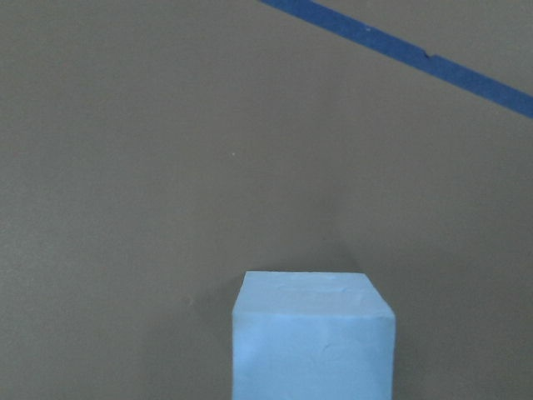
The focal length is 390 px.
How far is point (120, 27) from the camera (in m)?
0.199
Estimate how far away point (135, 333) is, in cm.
21.3
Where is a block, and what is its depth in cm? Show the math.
Location: (313, 332)
Edge pixels: (233, 335), (394, 335)
Span in pixels = 394 - 233 = 161 px
Real span: about 5.8 cm
Depth = focal length * real span / span in pixels = 390 * 5.8 / 161 = 14.0 cm
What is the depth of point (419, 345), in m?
0.204
